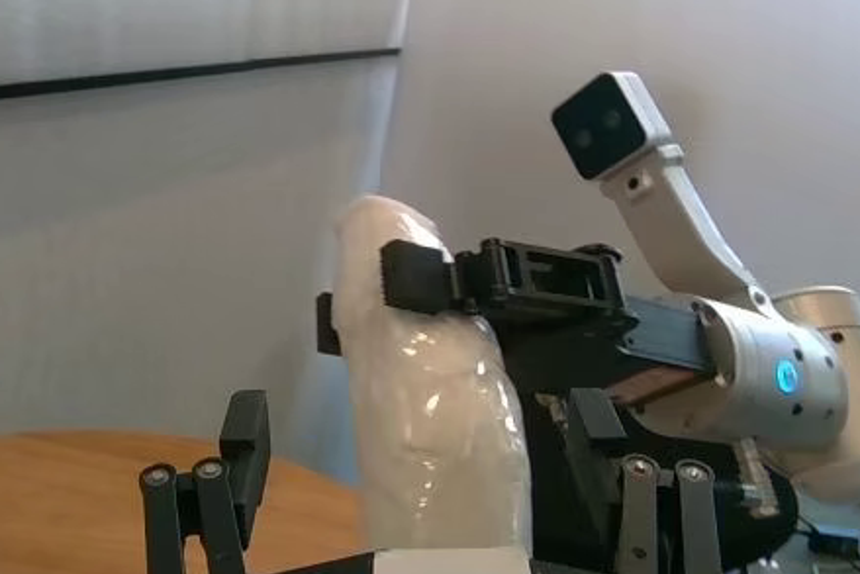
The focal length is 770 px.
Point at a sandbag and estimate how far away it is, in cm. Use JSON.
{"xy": [441, 441], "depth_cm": 17.7}
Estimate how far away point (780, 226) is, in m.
1.168
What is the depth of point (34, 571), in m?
0.445
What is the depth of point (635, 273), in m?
1.217
